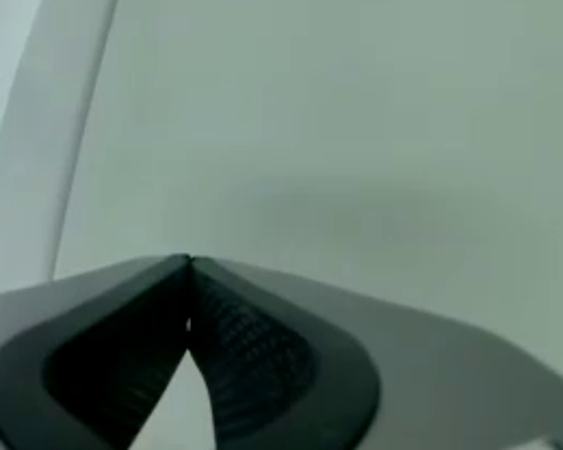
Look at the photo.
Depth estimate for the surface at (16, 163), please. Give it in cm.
about 55.9 cm
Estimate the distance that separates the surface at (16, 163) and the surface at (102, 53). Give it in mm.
about 366 mm
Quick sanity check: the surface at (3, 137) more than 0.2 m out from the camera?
yep
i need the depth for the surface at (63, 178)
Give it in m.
about 0.683 m
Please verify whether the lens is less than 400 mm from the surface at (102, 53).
nope
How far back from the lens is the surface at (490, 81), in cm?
about 42.2 cm
